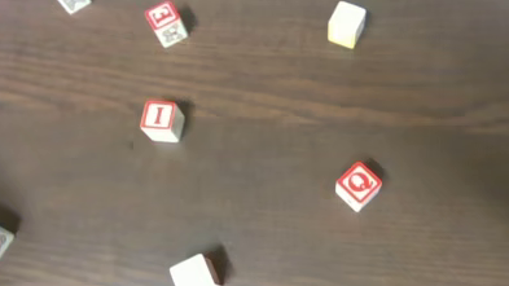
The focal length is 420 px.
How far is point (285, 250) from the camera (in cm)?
39.2
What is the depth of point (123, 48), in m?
0.470
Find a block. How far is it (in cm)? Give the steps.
Location: (358, 184)
Opposite edges: (344, 200), (372, 172)
Size in the image = √((372 - 344)² + (200 - 172)²) = 40 px
True size ≈ 3.5 cm
Depth = focal length · true size / size in the image = 420 · 3.5 / 40 = 36.8 cm
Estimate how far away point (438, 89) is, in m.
0.431
